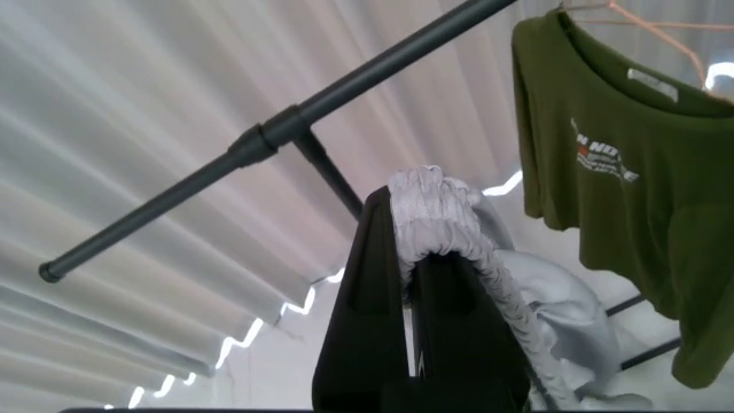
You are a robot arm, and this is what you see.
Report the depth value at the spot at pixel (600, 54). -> It's about 43.2 cm away.
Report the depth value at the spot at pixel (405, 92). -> It's about 114.8 cm away.
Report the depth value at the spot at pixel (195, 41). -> It's about 88.5 cm away.
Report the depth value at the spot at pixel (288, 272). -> It's about 154.3 cm away.
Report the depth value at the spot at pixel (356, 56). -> It's about 103.8 cm away.
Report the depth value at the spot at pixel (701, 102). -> It's about 39.9 cm away.
